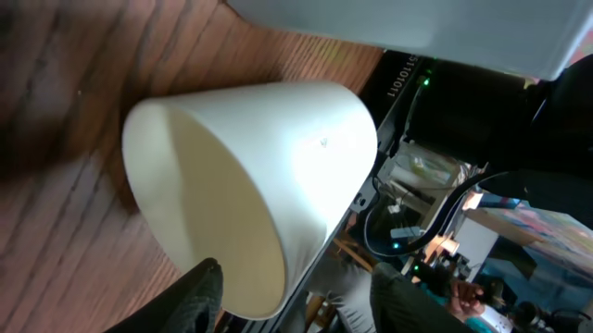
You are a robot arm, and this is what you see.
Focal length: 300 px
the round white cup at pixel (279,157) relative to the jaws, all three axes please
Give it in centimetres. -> 0.4 to the left, 3.5 up and 1.2 forward
